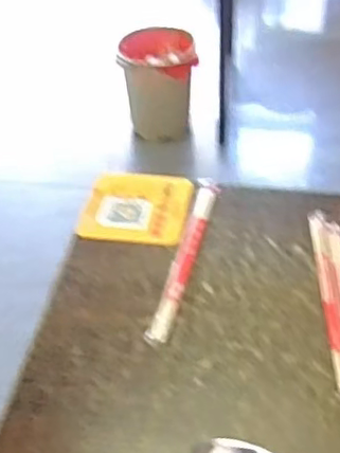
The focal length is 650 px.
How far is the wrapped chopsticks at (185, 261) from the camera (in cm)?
60.7
